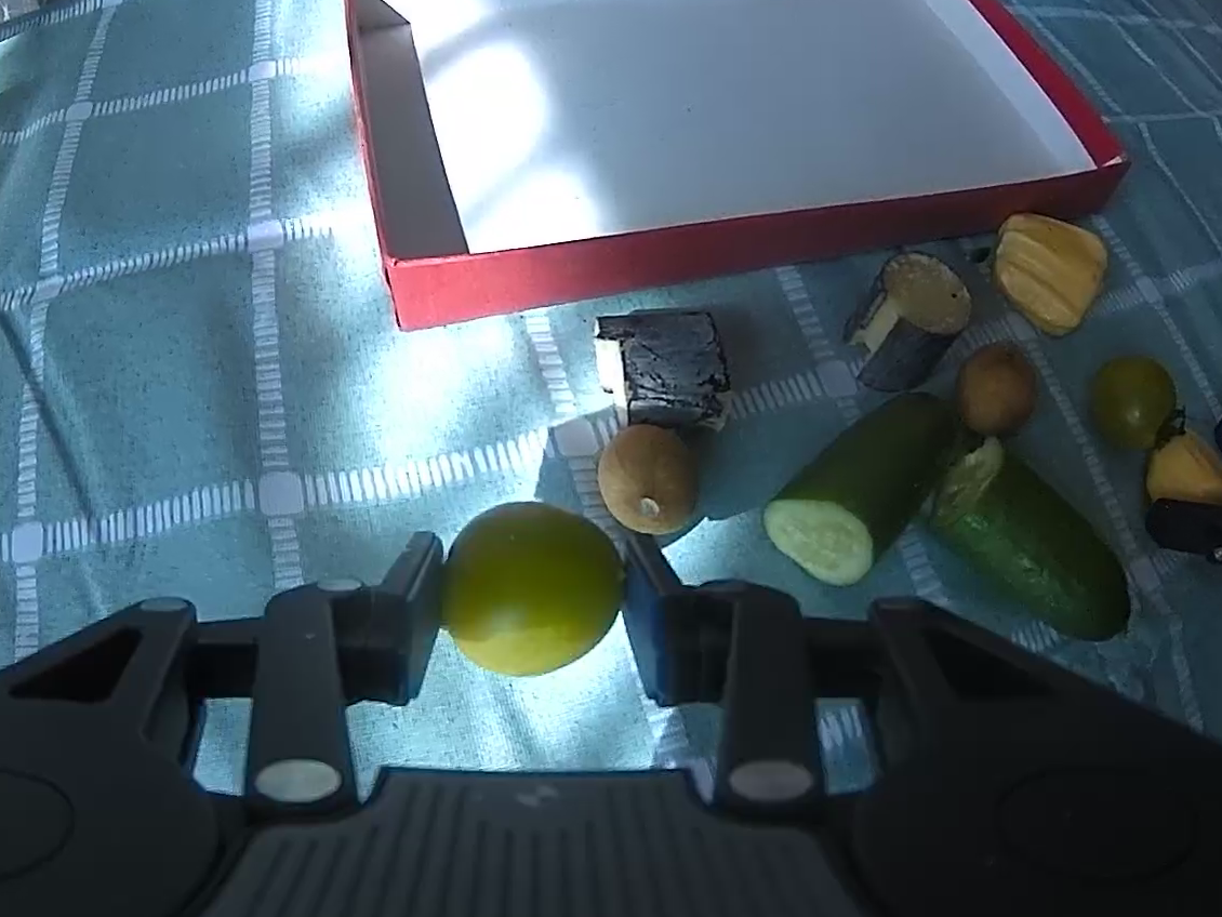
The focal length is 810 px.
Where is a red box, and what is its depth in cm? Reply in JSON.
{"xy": [594, 115], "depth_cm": 31.4}
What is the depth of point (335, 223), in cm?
28.3
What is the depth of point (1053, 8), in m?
0.41
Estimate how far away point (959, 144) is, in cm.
31.7
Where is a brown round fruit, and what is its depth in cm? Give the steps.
Position in the image: (648, 480)
Opposite edges: (598, 479), (696, 479)
Size in the image = 696 − 598 = 98 px
Physical size ≈ 2.7 cm
Depth = focal length × physical size ÷ size in the image = 810 × 2.7 ÷ 98 = 22.3 cm
